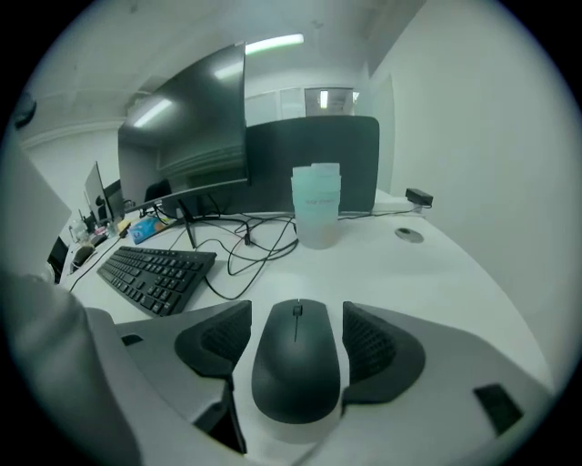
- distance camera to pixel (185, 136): 261 mm.
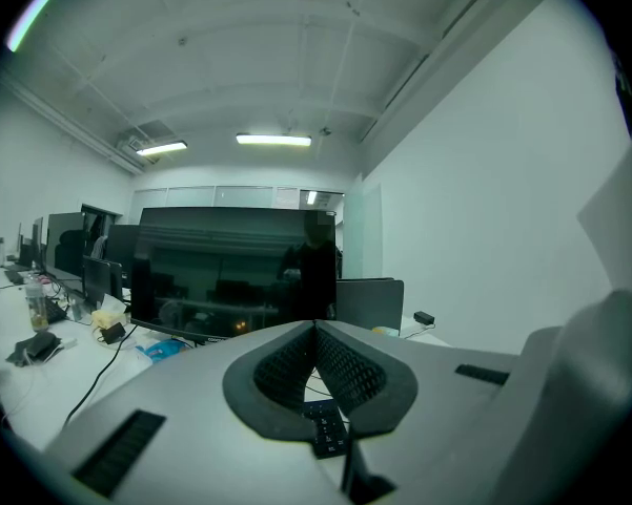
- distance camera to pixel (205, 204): 3225 mm.
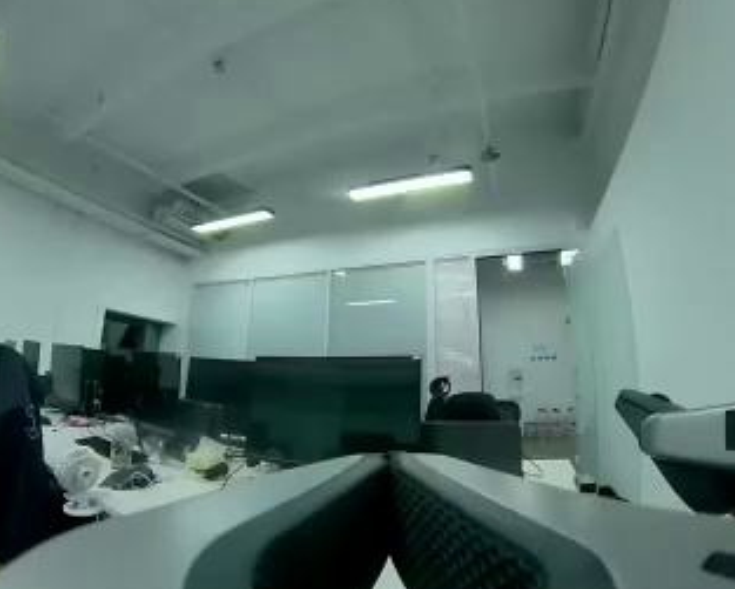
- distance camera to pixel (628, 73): 2430 mm.
